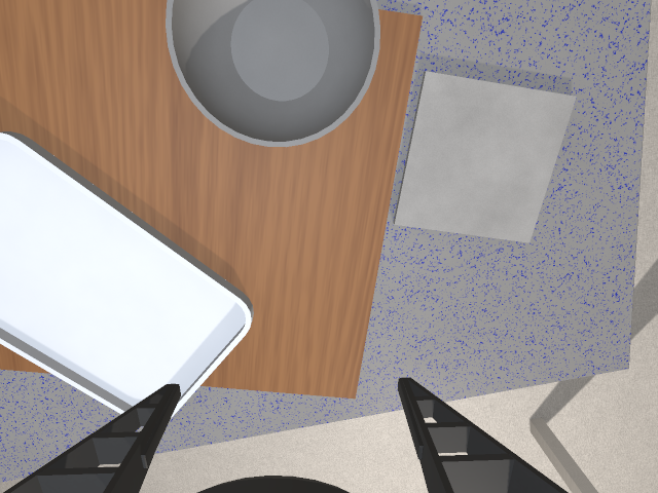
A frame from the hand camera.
Query: I want to know how far the bowl at column 275, row 64 is from the camera.
Result: 23.3 cm
Query: Tell me the distance from the viewpoint to the tile at column 480, row 157.
Result: 25.6 cm
Query: Which one is more distant from the lens: point column 654, row 77 or point column 222, row 269?
Result: point column 654, row 77
Query: What distance separates the tray at column 104, row 288 from the camera?
Result: 27.6 cm
Query: dist the tray at column 104, row 288 to point column 657, row 425?
Result: 185.4 cm
Query: Quick check: how far is the tile at column 480, row 157 from the bowl at column 275, row 64?
Result: 14.5 cm
Query: Roughly how much farther back than point column 297, row 172 is point column 657, row 425?
Result: 113.3 cm
Query: What is the distance between the camera and point column 20, row 55?
Result: 23.1 cm
